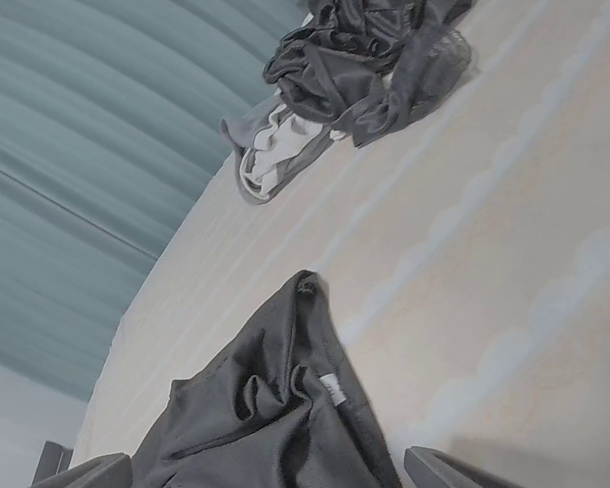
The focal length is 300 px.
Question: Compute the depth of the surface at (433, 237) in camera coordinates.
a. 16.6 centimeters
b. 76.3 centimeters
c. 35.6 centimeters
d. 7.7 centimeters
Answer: a

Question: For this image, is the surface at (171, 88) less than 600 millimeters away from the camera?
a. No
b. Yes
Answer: a

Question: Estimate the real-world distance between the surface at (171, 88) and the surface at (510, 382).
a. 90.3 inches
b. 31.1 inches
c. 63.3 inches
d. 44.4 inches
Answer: c

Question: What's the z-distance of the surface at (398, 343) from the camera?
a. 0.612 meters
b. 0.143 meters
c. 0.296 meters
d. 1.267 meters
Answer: b

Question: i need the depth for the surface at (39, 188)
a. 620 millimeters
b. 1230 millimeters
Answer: b

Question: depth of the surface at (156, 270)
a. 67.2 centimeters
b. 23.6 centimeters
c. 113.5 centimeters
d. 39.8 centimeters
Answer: c

